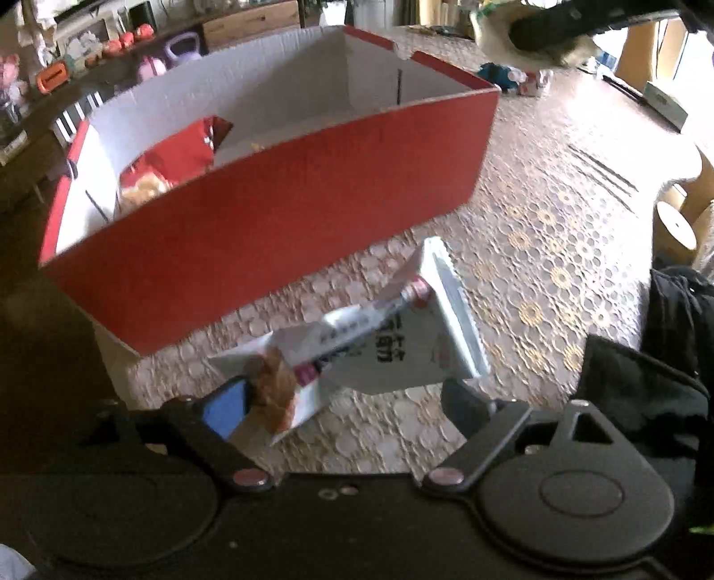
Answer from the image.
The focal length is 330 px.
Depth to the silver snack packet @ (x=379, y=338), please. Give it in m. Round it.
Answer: 0.13 m
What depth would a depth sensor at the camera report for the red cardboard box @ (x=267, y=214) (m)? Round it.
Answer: 0.16 m
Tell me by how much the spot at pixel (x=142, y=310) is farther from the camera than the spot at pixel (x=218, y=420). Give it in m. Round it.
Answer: 0.05 m
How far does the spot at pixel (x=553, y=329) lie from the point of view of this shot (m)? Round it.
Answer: 0.20 m
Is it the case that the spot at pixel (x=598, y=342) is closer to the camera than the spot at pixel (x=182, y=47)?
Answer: yes
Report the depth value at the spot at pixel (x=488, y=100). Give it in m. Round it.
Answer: 0.17 m
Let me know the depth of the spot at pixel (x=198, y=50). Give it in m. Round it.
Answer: 1.11 m
